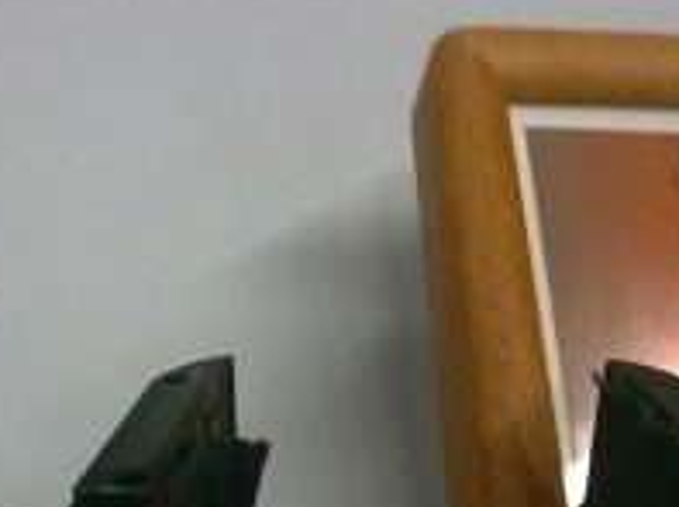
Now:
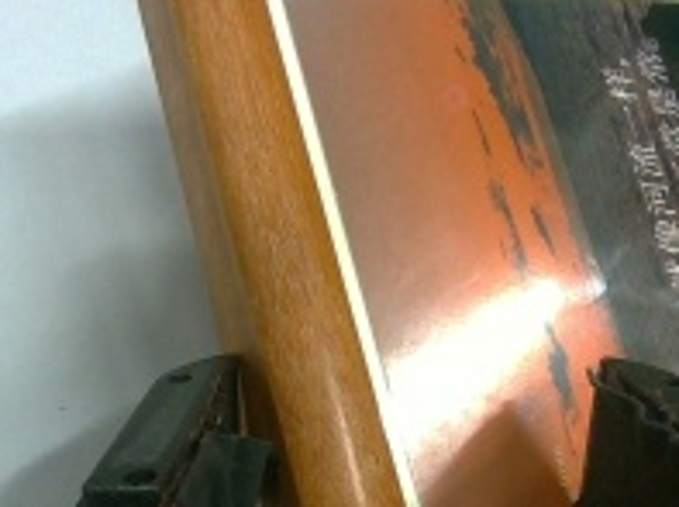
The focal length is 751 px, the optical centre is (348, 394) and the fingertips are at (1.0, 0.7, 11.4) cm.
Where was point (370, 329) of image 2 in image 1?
[564, 401]
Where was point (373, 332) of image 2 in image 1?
[566, 404]
